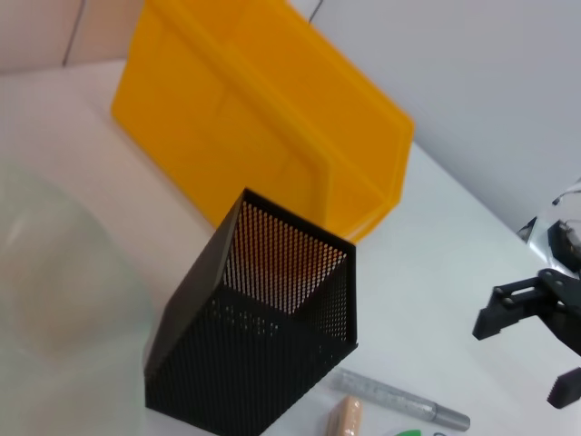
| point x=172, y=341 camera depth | 10.7 inches |
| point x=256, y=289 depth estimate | 12.8 inches |
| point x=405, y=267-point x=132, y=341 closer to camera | point x=132, y=341 |
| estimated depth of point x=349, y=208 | 17.8 inches |
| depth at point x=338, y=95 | 17.7 inches |
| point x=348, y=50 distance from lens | 29.9 inches |
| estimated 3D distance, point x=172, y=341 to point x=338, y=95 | 10.2 inches |
